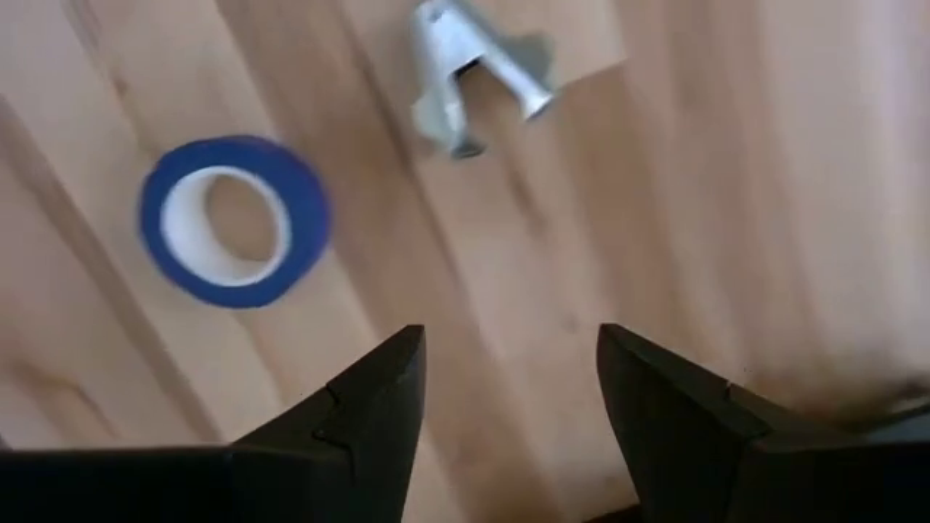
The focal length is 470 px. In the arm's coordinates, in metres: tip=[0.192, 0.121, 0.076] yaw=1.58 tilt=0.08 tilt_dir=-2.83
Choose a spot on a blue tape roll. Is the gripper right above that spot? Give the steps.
Blue tape roll: at (237, 284)
Spot straight below the gripper: (506, 245)
Gap right in the image ≈ -0.101 m
Gap up in the image ≈ -0.008 m
Image right, in the arm's axes = (cos(yaw), sin(yaw)) = (cos(1.58), sin(1.58)) = (-0.009, 1.000)
Image up, in the arm's axes = (-sin(yaw), cos(yaw)) = (-1.000, -0.009)
Move = gap right × image right + gap up × image up = -0.101 × (-0.009, 1.000) + (-0.008) × (-1.000, -0.009) = (0.009, -0.101) m
New position = tip + move = (0.192, 0.121) + (0.009, -0.101) = (0.201, 0.020) m
Length of the move = √(0.009² + (-0.101)²) = 0.101 m
Lined up (within 0.02 m)? 0.101 ≥ 0.02, so no
